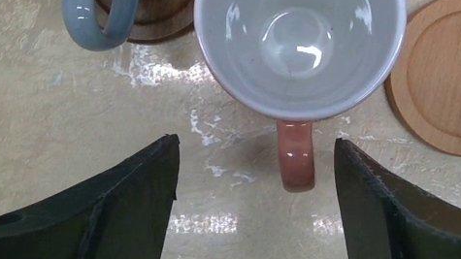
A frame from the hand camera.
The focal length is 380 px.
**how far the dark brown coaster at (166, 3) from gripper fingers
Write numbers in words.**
Eleven centimetres

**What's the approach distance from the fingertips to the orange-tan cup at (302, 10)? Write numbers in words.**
Eight centimetres

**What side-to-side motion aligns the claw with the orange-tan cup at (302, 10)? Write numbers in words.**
Right by two centimetres

